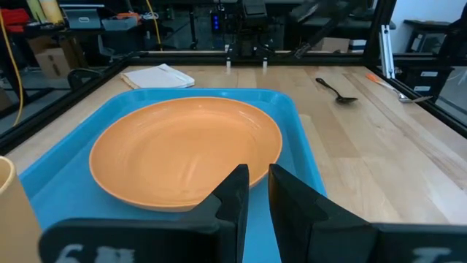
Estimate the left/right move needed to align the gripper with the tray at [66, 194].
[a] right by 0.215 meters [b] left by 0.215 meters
b

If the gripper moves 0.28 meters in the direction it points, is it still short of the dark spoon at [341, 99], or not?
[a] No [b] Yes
b

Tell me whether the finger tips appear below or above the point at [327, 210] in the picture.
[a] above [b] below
a

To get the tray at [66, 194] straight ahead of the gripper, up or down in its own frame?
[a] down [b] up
a

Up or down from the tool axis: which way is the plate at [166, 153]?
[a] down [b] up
a

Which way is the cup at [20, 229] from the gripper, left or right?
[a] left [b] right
a

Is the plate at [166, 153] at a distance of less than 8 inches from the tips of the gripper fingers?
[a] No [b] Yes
a

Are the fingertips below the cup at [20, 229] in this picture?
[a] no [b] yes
a

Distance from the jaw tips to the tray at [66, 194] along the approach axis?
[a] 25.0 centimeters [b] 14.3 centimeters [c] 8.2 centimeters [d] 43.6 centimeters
b

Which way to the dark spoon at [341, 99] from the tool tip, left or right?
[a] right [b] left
a

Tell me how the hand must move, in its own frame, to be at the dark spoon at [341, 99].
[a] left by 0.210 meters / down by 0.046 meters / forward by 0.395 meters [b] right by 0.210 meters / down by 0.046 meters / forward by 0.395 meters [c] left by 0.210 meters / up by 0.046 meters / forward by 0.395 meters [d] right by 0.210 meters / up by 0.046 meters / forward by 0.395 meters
b

